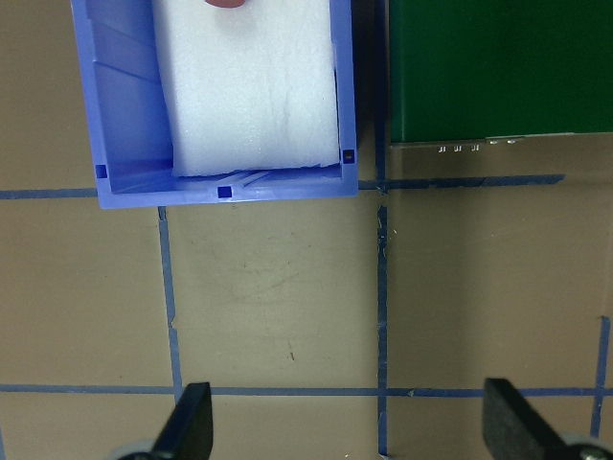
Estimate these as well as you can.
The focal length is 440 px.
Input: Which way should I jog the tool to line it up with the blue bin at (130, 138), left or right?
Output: Left.
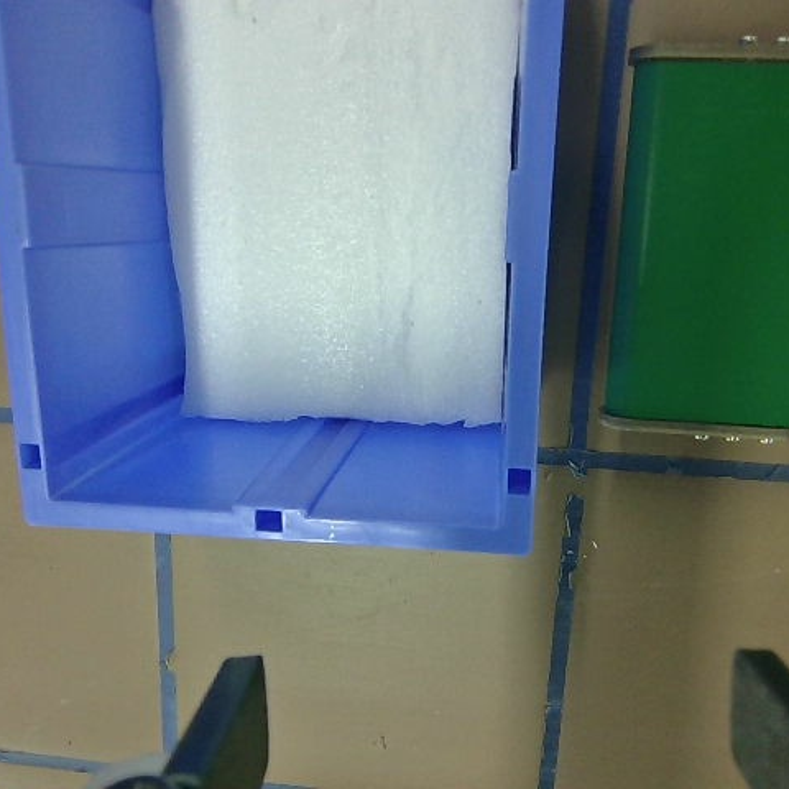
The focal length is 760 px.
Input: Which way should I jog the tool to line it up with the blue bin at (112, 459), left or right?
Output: Left.
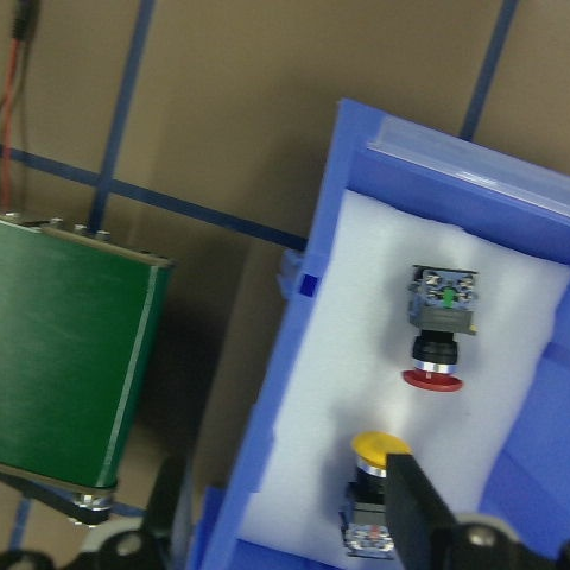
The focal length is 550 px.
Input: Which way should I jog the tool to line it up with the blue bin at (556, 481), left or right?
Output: Right.
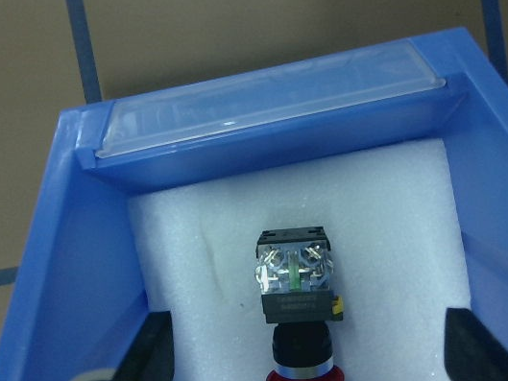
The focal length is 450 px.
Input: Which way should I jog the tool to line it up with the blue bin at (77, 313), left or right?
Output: Left.
